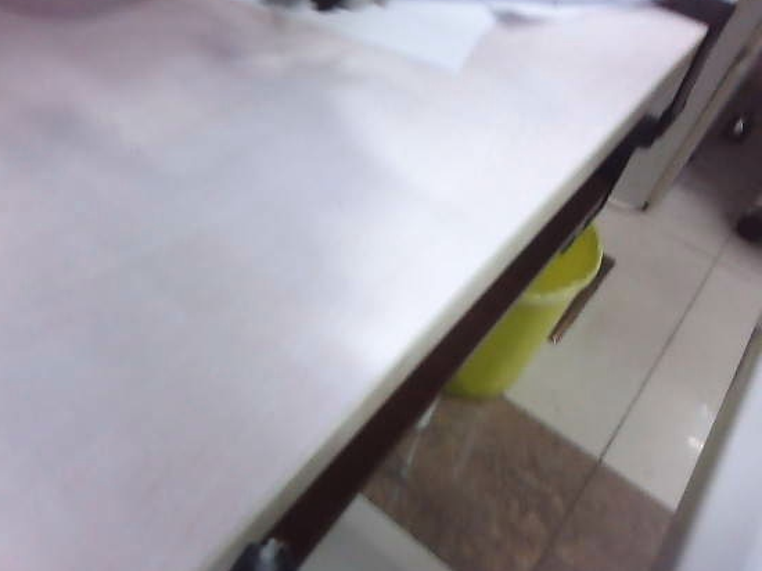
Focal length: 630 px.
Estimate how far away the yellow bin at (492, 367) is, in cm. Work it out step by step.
Real size ~ 30.3 cm
Edges: (469, 396), (598, 238)
Apparent size = sqrt((598 - 469)**2 + (396 - 238)**2) = 204 px
Depth = focal length * real size / apparent size = 630 * 30.3 / 204 = 93.6 cm
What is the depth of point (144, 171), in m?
0.24
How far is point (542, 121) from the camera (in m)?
0.28
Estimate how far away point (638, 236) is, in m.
1.28
